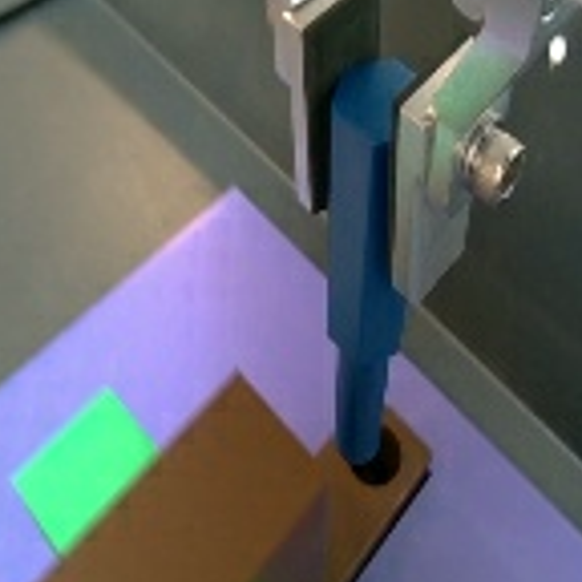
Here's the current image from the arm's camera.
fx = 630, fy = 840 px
Q1. Please identify which of the spot at <10, 313> and the spot at <284, 26> is nearest the camera.
a: the spot at <284, 26>
b: the spot at <10, 313>
A1. a: the spot at <284, 26>

Q2. Say the depth of the spot at <94, 511>.
a: 15.7 centimetres
b: 7.5 centimetres
A2. a: 15.7 centimetres

Q3. I want to know how far the spot at <10, 313> is from the spot at <563, 179>.
a: 54.7 centimetres
b: 113.2 centimetres
c: 26.4 centimetres
d: 234.1 centimetres
A3. c: 26.4 centimetres

